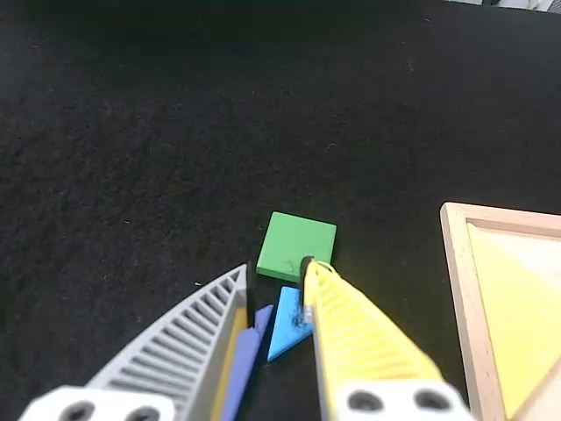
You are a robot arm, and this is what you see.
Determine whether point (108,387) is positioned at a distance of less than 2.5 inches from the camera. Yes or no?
No
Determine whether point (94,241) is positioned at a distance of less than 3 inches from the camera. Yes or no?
No
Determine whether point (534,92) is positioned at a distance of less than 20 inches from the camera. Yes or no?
Yes
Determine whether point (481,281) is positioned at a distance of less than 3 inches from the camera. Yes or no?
No
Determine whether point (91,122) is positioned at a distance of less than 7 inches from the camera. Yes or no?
No
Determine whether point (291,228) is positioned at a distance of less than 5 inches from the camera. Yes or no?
No
